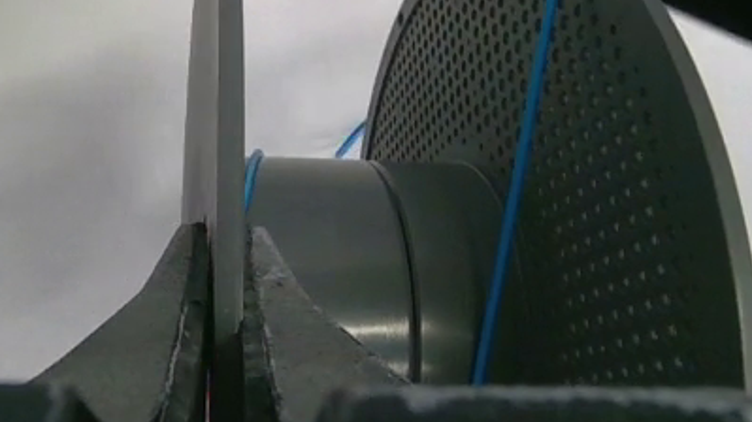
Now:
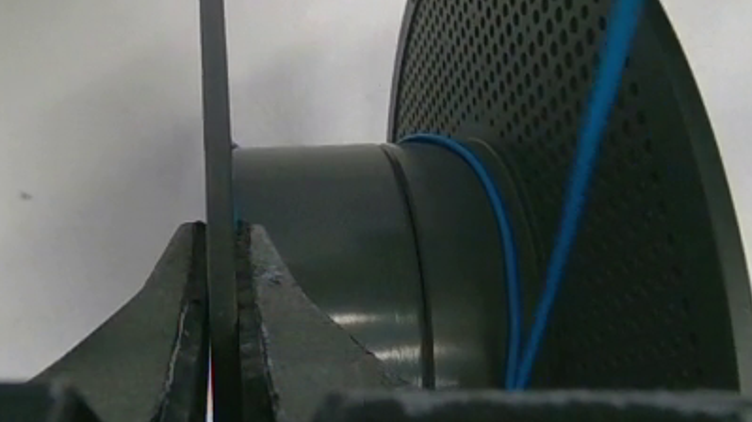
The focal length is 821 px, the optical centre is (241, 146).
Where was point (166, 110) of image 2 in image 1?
[56, 183]
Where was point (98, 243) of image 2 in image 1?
out of view
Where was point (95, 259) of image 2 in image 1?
out of view
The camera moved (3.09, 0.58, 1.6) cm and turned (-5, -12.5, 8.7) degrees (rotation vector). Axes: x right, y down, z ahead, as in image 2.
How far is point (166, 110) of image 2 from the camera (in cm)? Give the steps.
In image 1: (56, 183)
Lens distortion: small
Corrected for the turn = (56, 183) rotated by (5, 12.5, -8.7) degrees = (240, 125)
Disparity in x = 240 − 166 = 74 px
Pixels from centre = 240 − 241 = -1 px
Depth = (focal length × move right − pixels from centre × move ahead) / disparity = (821 × 3.09 − (-1) × 1.6) / 74 = (2536.89 − (-1.6)) / 74 = 2538.49 / 74 = 34.3 cm
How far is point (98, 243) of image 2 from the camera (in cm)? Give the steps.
In image 1: out of view, so can't triangulate
Estimated depth ≈ 34.1 cm
